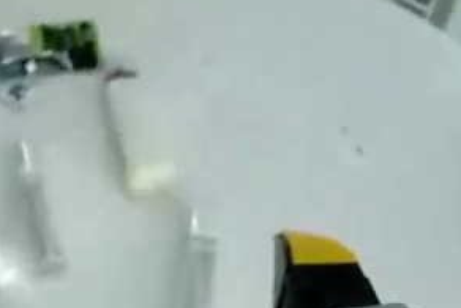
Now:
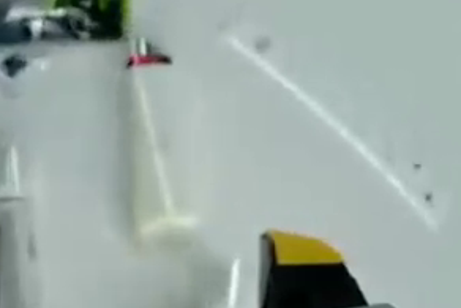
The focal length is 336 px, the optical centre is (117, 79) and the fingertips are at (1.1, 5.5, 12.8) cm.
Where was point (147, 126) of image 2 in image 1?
[125, 119]
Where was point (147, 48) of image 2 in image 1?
[117, 69]
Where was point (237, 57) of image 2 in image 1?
[201, 75]
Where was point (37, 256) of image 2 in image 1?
[56, 217]
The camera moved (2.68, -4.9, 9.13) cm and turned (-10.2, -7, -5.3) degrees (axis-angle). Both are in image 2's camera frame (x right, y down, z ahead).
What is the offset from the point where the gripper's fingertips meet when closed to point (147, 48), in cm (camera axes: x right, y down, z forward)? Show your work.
In image 1: (117, 69)
Lens distortion: small
Without the rotation = (117, 69) rotated by (10.2, 7, 5.3) degrees = (163, 10)
Parallax in y = 10 - 48 = -38 px
Pixels from centre = 10 - 79 = -69 px
Depth = (focal length * move down - pixels from centre * move ahead) / parallax = (336 * (-4.9) - (-69) * 9.13) / (-38) = (-1646.4 - (-629.97)) / (-38) = -1016.43 / (-38) = 26.7 cm
Right of the camera = (x - centre x) * depth / focal length = (147 - 117) * 26.7 / 336 = 2.4 cm
Down from the camera = (y - centre y) * depth / focal length = (48 - 79) * 26.7 / 336 = -2.5 cm
Offset = (right, down, depth) - fingertips = (2.4, -2.5, 26.7) - (1.1, 5.5, 12.8) = (1.3, -8.0, 13.9) cm
Between the fingers? no
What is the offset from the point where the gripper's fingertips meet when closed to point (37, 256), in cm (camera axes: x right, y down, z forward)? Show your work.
In image 1: (56, 217)
Lens distortion: too large to triangulate
Estimated depth: about 19.3 cm
Right of the camera: about -5.2 cm
Down from the camera: about 11.6 cm
Offset = (right, down, depth) - fingertips = (-5.2, 11.6, 19.3) - (1.1, 5.5, 12.8) = (-6.3, 6.1, 6.5) cm
Between the fingers? no
